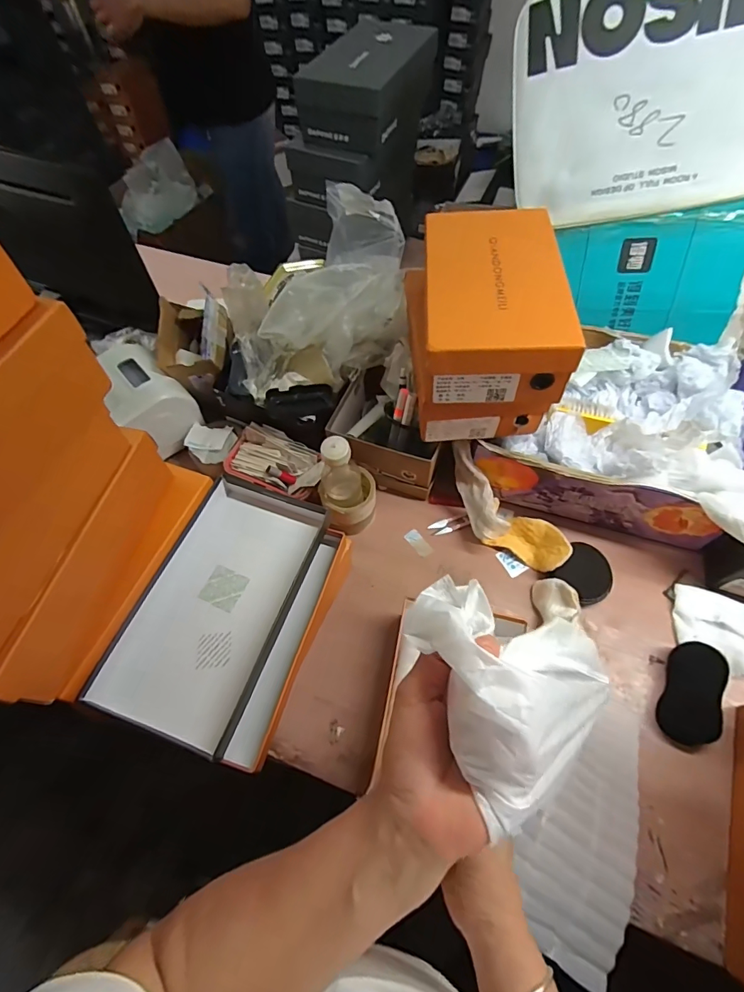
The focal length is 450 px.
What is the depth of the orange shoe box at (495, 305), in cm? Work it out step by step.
Edges: (528, 209), (529, 391)
Actual span: about 24.5 cm
Span in pixels = sqrt((529 - 528)^2 + (391 - 209)^2) = 182 px
Distance from the camera = focal length * actual span / span in pixels = 450 * 24.5 / 182 = 60.6 cm
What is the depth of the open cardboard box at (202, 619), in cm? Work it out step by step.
Edges: (254, 491), (146, 730)
Actual span: about 32.6 cm
Span in pixels = sqrt((254 - 146)^2 + (730 - 491)^2) = 262 px
Distance from the camera = focal length * actual span / span in pixels = 450 * 32.6 / 262 = 56.0 cm
